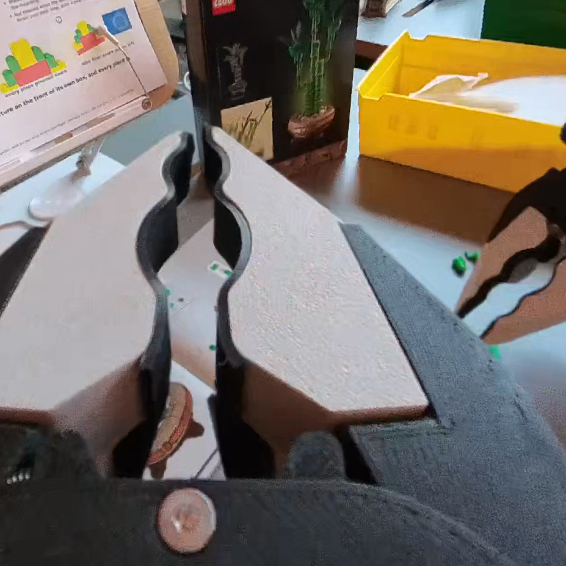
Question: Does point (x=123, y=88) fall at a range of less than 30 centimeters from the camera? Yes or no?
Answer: No

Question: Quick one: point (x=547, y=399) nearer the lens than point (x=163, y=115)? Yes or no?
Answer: Yes

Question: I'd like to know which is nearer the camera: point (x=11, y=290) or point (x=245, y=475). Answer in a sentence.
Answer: Pretty sure it's point (x=11, y=290).

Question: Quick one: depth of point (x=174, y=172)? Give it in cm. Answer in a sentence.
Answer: It's 11.1 centimeters away.

